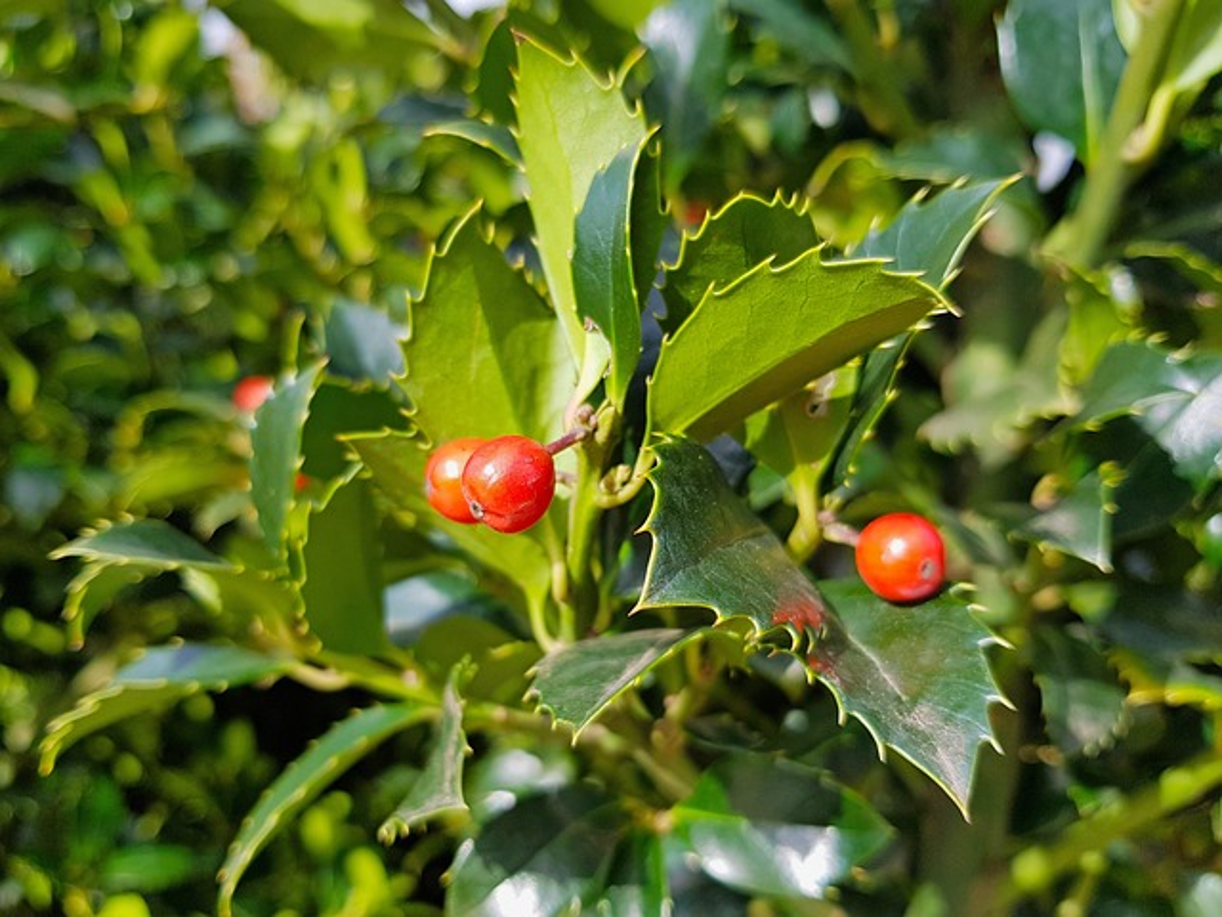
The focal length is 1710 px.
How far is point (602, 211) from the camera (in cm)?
17.4
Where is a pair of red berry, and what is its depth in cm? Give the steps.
Pixel: (491, 482)
Edge pixels: (424, 480), (554, 484)
Size in the image = sqrt((554 - 424)^2 + (484 - 480)^2) = 130 px
True size ≈ 1.3 cm
Depth = focal length * true size / size in the image = 1710 * 1.3 / 130 = 17.1 cm
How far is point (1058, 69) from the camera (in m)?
0.239
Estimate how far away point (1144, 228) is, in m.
0.242
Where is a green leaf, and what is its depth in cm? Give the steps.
Pixel: (566, 159)
Edge pixels: (566, 63), (573, 354)
Size in the image = sqrt((573 - 566)^2 + (354 - 63)^2) = 291 px
True size ≈ 3.1 cm
Depth = focal length * true size / size in the image = 1710 * 3.1 / 291 = 18.2 cm
